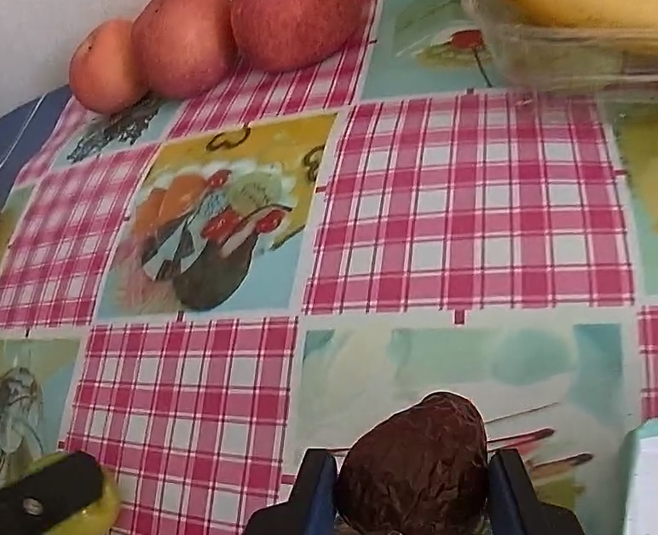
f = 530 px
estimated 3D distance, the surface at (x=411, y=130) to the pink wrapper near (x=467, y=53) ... not in the image
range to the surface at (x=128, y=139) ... 0.338 m
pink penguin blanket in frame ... N
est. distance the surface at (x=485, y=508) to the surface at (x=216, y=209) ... 0.194 m
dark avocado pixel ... (x=413, y=481)
